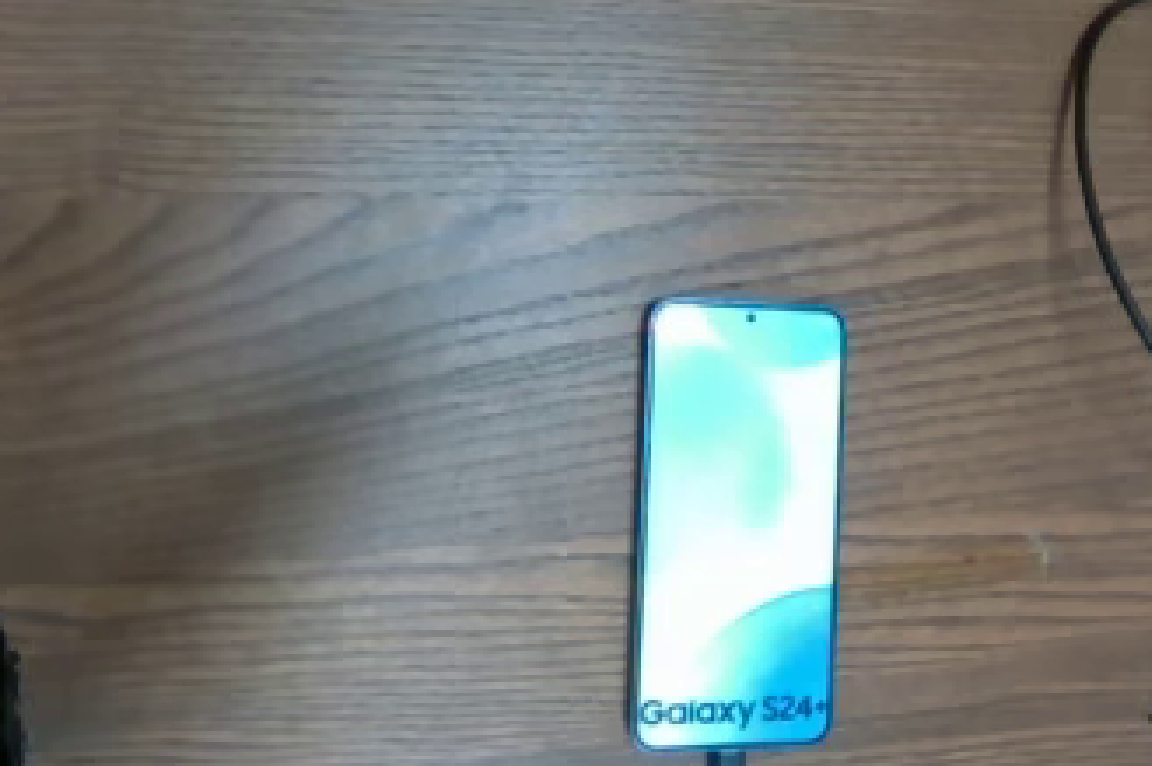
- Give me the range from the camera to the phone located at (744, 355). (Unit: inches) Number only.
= 16.0
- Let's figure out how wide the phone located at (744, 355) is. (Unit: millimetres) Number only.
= 73
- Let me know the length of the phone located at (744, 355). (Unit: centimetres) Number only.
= 15.7
